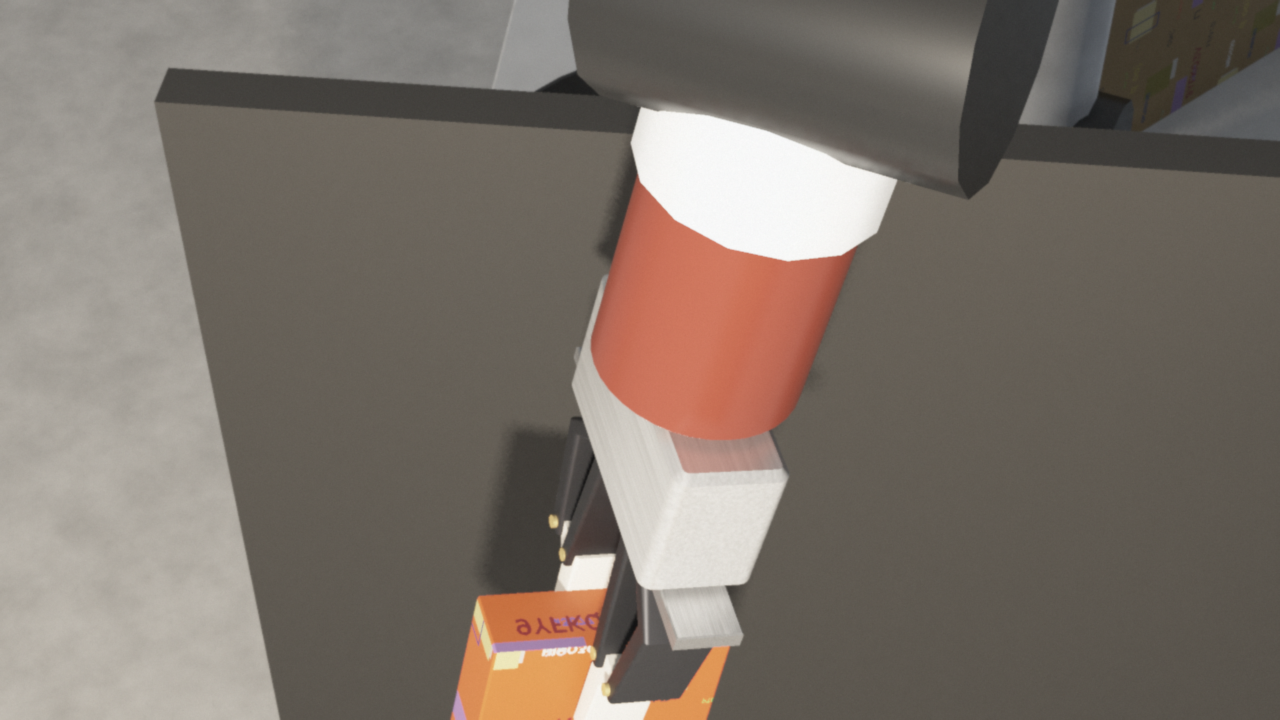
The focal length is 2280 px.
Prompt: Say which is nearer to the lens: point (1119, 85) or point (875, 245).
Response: Point (875, 245)

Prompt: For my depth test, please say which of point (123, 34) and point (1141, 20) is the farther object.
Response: Point (123, 34)

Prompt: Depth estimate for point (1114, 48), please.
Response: 1.40 m

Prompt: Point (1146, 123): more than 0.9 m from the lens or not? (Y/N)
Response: Y

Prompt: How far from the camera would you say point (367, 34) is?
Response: 2.61 m

